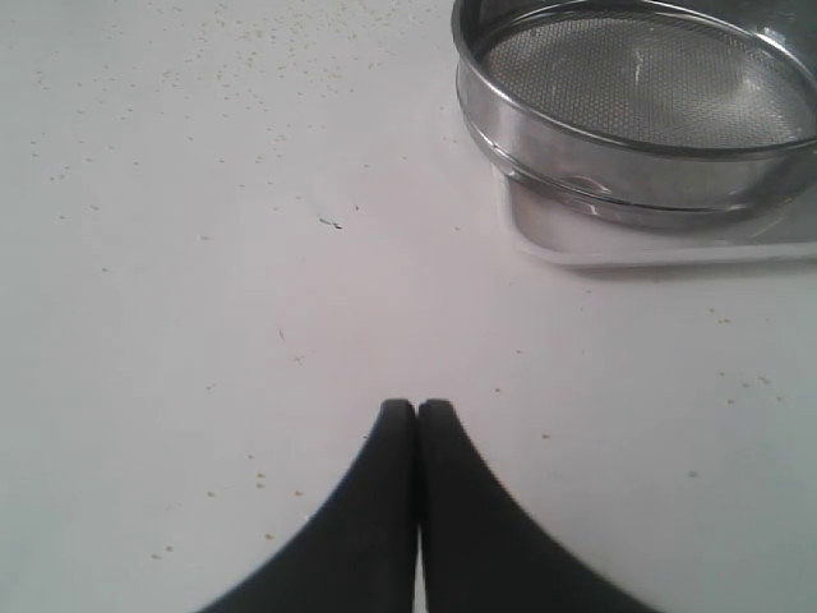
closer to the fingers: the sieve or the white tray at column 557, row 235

the white tray

